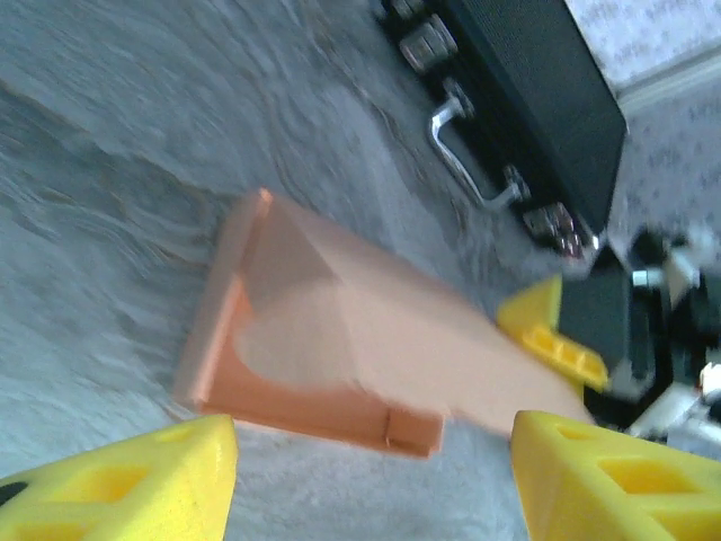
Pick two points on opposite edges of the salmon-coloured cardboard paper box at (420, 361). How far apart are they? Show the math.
True span ≈ 20.2 cm
Edges: (205, 292), (587, 415)
Apparent span = √((587 − 205)² + (415 − 292)²) = 401 px
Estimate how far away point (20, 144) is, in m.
0.190
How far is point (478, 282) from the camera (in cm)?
38.6
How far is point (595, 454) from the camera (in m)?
0.069
